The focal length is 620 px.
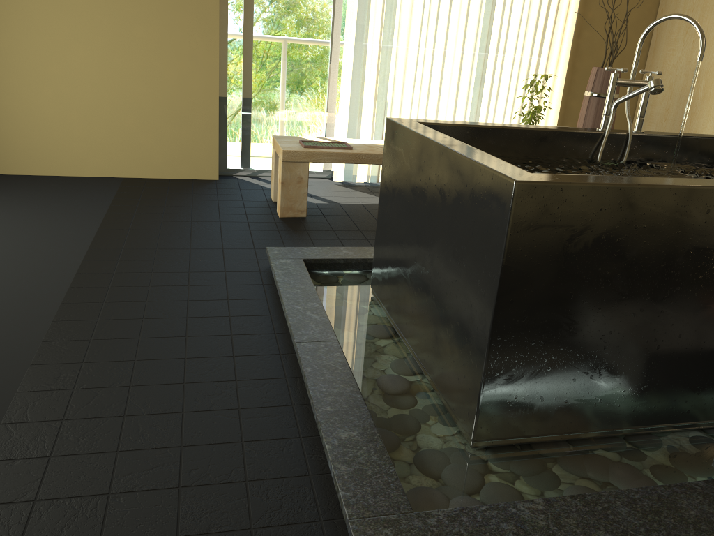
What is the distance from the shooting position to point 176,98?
4.16m

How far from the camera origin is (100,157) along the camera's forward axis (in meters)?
4.18

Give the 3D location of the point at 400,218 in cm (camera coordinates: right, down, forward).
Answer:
(16, -14, 221)

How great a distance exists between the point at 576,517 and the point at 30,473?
1.26 meters

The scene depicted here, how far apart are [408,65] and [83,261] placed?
268cm

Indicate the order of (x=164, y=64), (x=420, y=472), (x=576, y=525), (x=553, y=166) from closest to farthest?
(x=576, y=525), (x=420, y=472), (x=553, y=166), (x=164, y=64)

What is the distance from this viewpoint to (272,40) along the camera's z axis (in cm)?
434

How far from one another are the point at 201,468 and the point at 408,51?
355 centimetres

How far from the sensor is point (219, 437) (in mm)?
1644

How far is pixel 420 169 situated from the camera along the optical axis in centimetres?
201

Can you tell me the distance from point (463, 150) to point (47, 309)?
1.61m

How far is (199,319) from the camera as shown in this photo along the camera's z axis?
229 cm

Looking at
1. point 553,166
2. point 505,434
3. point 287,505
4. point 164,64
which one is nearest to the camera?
point 287,505

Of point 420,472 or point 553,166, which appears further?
point 553,166

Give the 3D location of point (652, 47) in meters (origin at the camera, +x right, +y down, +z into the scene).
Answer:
(2.30, -1.63, 4.80)

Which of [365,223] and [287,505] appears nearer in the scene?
[287,505]

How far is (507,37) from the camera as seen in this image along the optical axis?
450 cm

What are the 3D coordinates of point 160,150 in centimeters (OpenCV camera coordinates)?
(-135, -74, 425)

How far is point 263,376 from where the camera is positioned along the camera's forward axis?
6.40 ft

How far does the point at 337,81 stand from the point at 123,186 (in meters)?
1.68

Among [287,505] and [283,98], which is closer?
[287,505]

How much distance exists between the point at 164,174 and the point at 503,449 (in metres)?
3.35

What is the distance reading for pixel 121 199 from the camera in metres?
3.73
